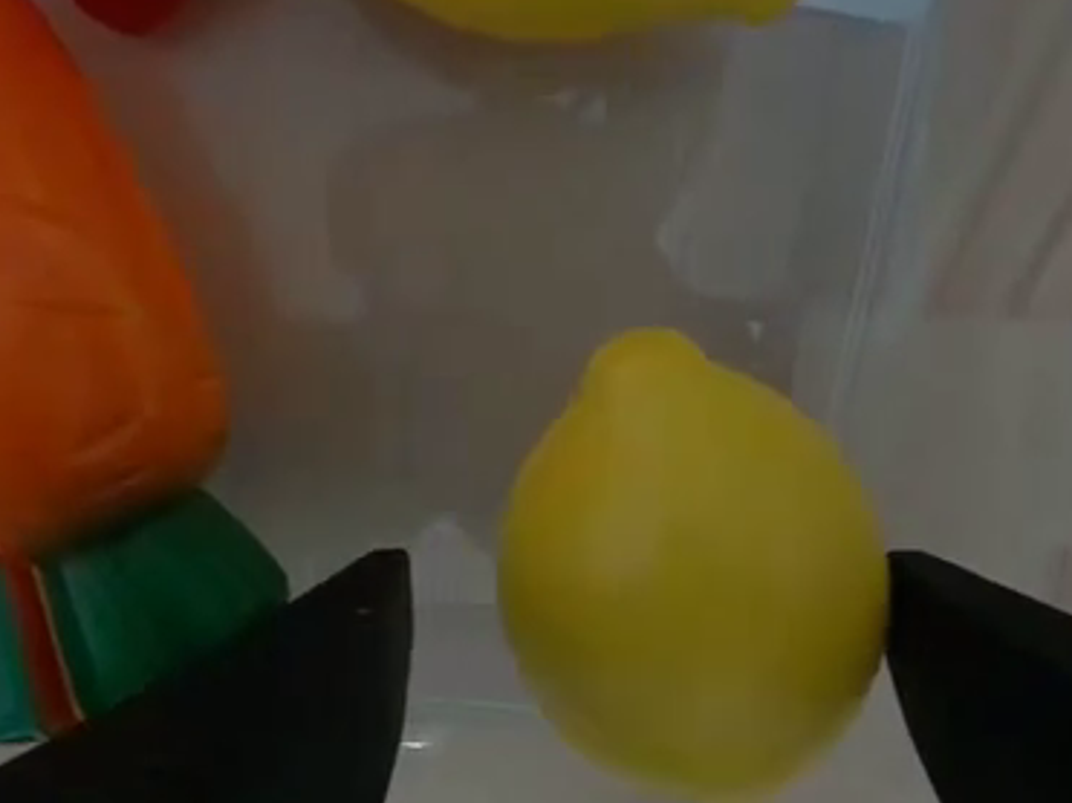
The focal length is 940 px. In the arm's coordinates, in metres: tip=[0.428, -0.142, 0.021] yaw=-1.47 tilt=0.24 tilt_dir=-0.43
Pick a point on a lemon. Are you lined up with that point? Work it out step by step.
Lemon: pixel (692, 570)
Where the gripper would land: (653, 602)
Error right in the image ~ 0.002 m
Error up in the image ~ 0.007 m
Image right, in the arm's axes = (cos(yaw), sin(yaw)) = (cos(-1.47), sin(-1.47)) = (0.101, -0.995)
Image up, in the arm's axes = (-sin(yaw), cos(yaw)) = (0.995, 0.101)
Move = error right * image right + error up * image up = 0.002 * (0.101, -0.995) + 0.007 * (0.995, 0.101) = (0.007, -0.001) m
New position = tip + move = (0.428, -0.142) + (0.007, -0.001) = (0.435, -0.143) m
Length of the move = sqrt(0.007**2 + (-0.001)**2) = 0.007 m
Lined up (within 0.02 m)? 0.007 < 0.02, so yes
